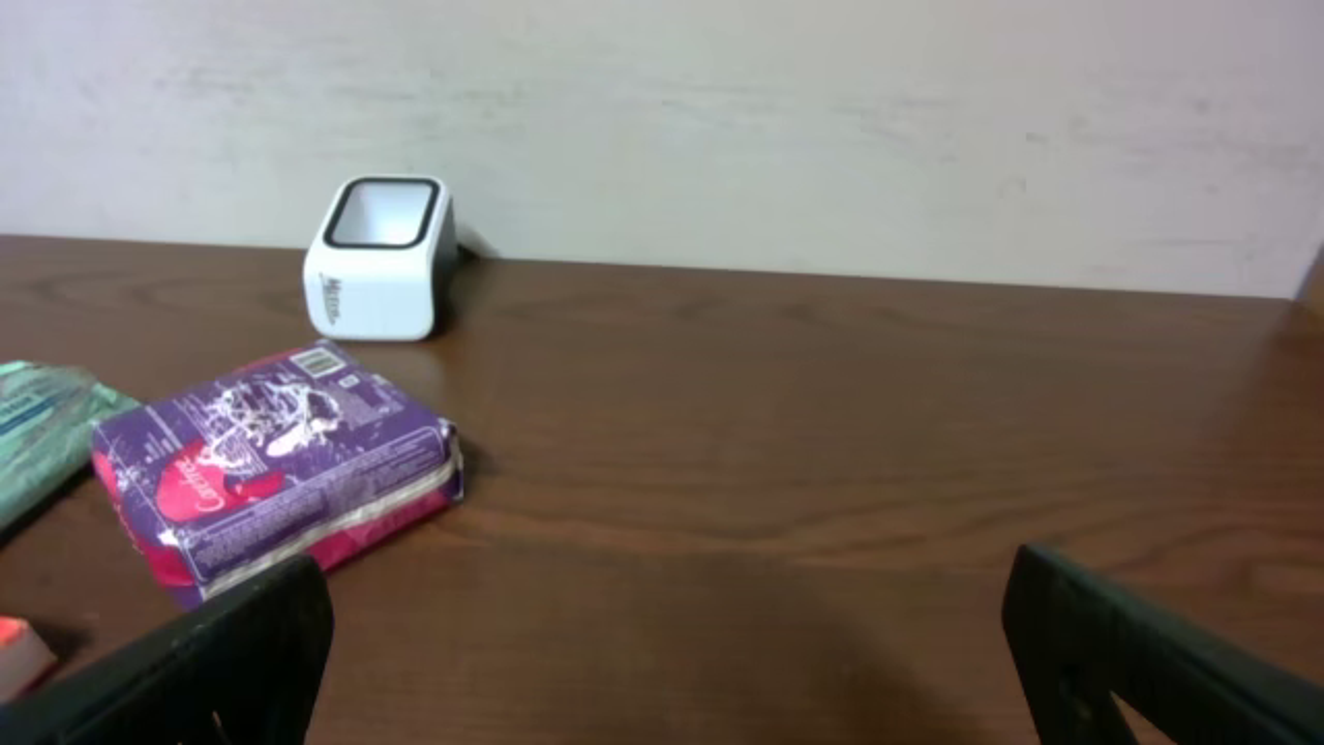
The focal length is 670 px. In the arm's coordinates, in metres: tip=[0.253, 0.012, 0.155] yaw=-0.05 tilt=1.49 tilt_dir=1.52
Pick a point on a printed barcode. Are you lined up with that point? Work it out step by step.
Printed barcode: pixel (319, 363)
Going straight down, the gripper lands: below the picture
Gap right in the picture ≈ -0.177 m
Gap up in the picture ≈ 0.239 m
Picture right, in the arm's axes = (cos(yaw), sin(yaw)) = (cos(-0.05), sin(-0.05)) = (0.999, -0.050)
Picture up, in the arm's axes = (-sin(yaw), cos(yaw)) = (0.050, 0.999)
Move = gap right × picture right + gap up × picture up = -0.177 × (0.999, -0.050) + 0.239 × (0.050, 0.999) = (-0.165, 0.248) m
Goal = tip + move = (0.253, 0.012) + (-0.165, 0.248) = (0.088, 0.260) m
Length of the move = √((-0.165)² + 0.248²) = 0.298 m
Lined up (within 0.02 m)? 0.298 ≥ 0.02, so no
